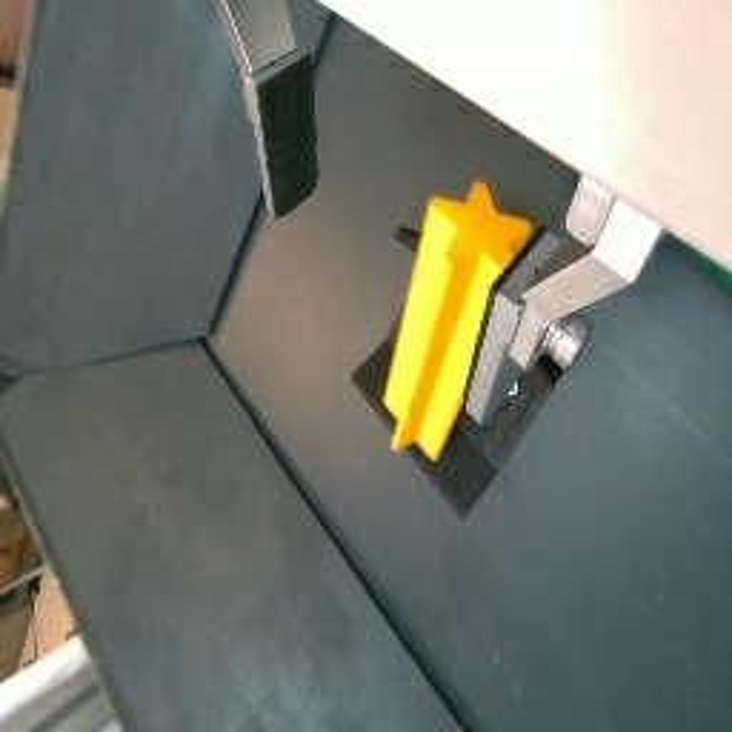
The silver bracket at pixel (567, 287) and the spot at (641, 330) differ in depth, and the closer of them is the silver bracket at pixel (567, 287).
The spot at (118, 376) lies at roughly 48.6 cm from the camera.
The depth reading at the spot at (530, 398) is 32.2 cm.
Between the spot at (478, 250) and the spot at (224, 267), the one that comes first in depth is the spot at (478, 250).
